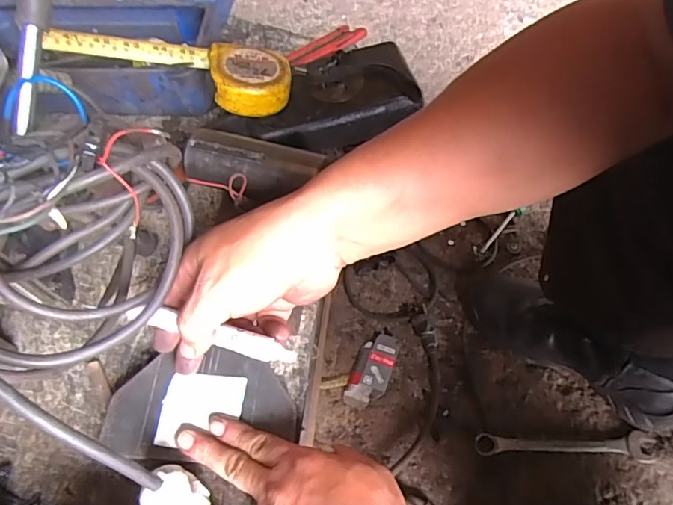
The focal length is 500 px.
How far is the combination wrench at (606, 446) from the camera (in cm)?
64.8
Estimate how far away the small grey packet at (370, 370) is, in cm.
71.8
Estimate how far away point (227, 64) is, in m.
0.446
